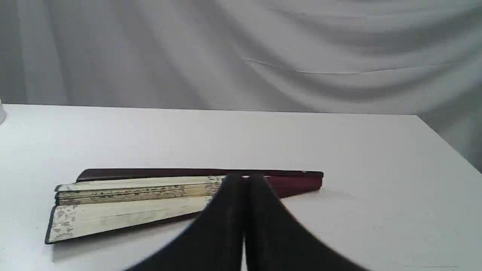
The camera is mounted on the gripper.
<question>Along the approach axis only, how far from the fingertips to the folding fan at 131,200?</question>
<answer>Approximately 26.8 centimeters</answer>
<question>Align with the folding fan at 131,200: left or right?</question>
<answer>Left</answer>
